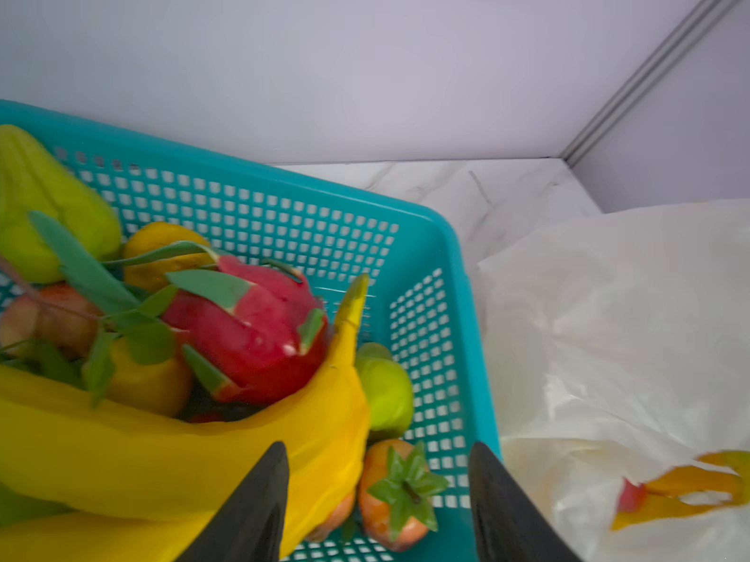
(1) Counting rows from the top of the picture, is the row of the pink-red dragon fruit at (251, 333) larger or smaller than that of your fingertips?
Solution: The row number is smaller for the pink-red dragon fruit at (251, 333).
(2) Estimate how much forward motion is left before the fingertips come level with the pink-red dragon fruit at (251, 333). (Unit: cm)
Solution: 10.1 centimeters more.
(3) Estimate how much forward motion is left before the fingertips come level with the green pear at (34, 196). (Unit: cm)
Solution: 13.9 centimeters more.
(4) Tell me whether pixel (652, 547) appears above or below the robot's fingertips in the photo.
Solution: In the photo, pixel (652, 547) is below the robot's fingertips.
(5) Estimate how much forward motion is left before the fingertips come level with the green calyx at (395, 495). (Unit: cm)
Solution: 5.5 centimeters more.
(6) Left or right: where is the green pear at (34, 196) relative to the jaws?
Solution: Left.
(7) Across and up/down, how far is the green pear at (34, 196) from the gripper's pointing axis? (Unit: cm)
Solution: To center the green pear at (34, 196) on the tool axis, the gripper moves 21.2 centimeters left and 4.2 centimeters up.
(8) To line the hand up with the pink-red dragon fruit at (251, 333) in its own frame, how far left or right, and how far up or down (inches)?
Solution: Aligning the claw with the pink-red dragon fruit at (251, 333) in the gripper's own frame takes 3.1 inches left and 1.1 inches down.
